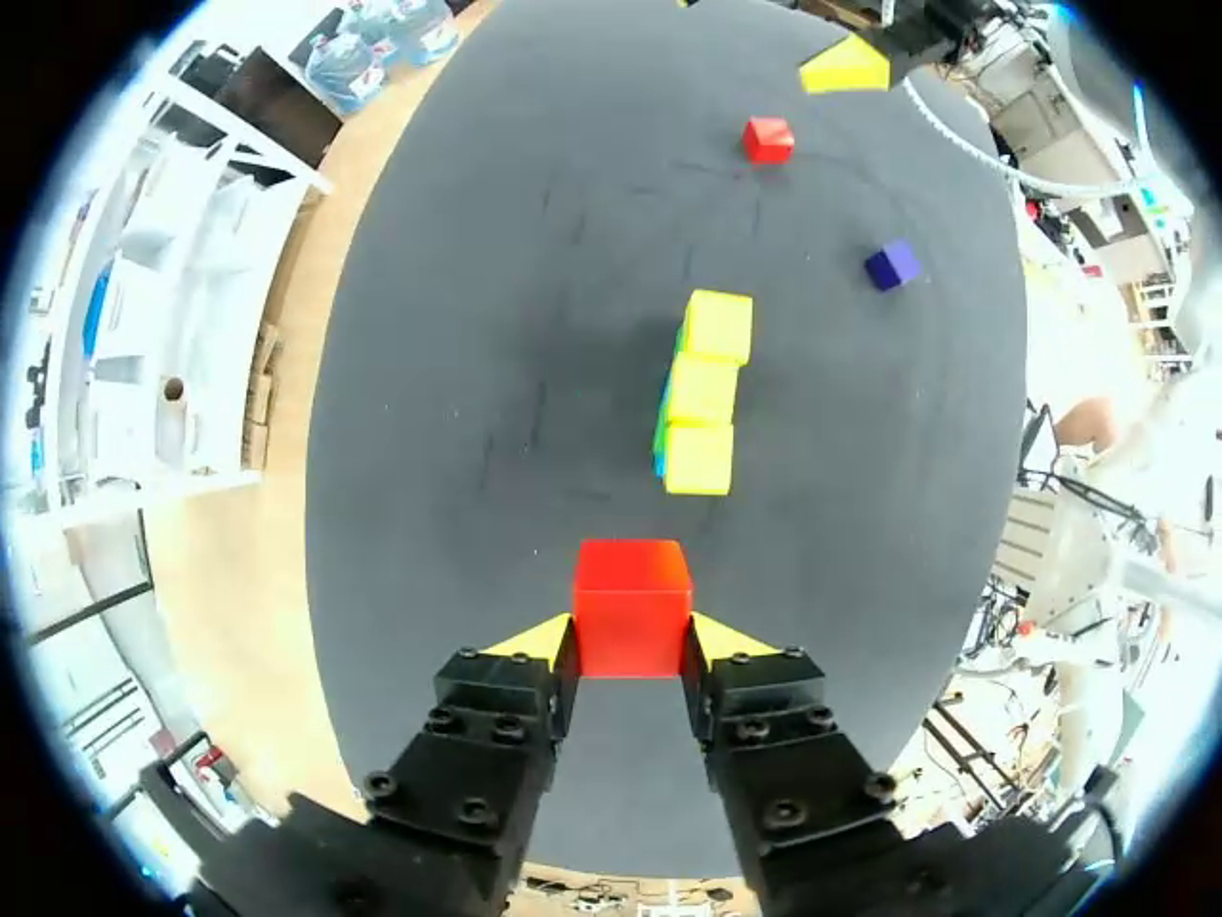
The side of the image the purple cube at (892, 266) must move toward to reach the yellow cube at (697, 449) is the left.
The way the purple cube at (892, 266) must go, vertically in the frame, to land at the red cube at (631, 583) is down.
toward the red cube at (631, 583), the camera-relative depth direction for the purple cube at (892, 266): closer
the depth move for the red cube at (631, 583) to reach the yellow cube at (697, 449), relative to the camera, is farther
